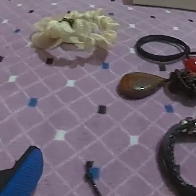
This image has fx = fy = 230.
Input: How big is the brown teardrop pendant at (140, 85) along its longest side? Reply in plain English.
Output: around 3.9 centimetres
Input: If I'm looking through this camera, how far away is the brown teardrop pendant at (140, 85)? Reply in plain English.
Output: Depth: 18.0 centimetres.
